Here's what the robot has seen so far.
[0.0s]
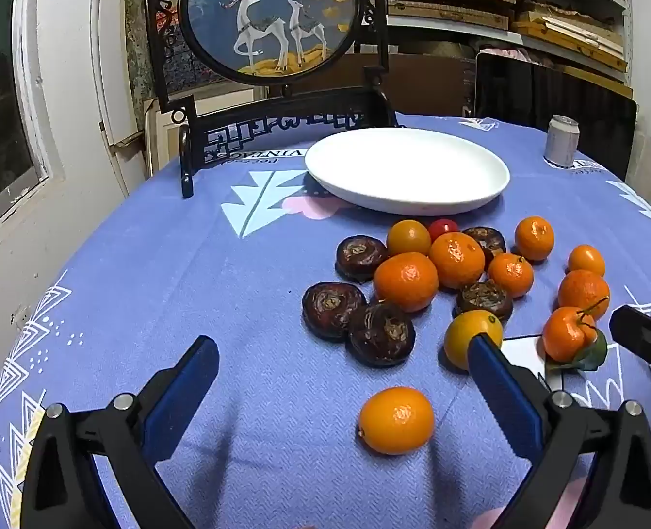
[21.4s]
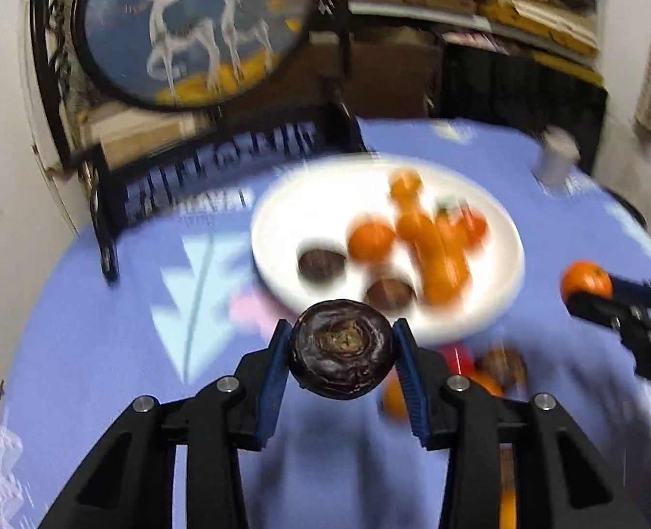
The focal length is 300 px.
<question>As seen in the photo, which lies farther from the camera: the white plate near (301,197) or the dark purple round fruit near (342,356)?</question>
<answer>the white plate</answer>
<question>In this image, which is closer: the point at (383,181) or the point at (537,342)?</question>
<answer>the point at (537,342)</answer>
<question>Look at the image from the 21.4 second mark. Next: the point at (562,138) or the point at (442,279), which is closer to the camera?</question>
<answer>the point at (442,279)</answer>
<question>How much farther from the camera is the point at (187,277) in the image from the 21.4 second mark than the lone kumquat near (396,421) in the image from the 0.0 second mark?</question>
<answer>15.0 cm</answer>
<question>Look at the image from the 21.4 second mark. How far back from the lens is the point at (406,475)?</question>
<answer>14.4 cm</answer>
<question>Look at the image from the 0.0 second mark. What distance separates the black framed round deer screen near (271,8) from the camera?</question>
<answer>32.9 cm</answer>
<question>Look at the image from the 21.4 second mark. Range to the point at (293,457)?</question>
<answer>15.8 cm</answer>
